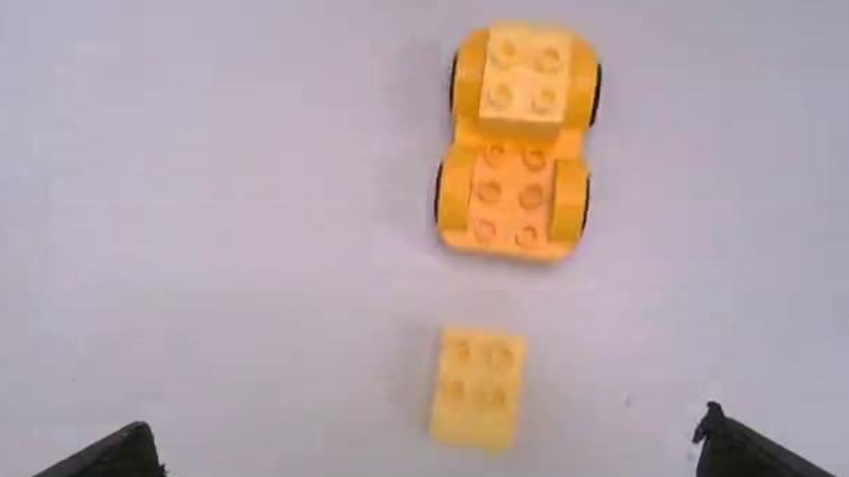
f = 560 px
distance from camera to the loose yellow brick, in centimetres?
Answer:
Roughly 21.0 centimeters
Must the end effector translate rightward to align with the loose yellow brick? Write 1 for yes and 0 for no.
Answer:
1
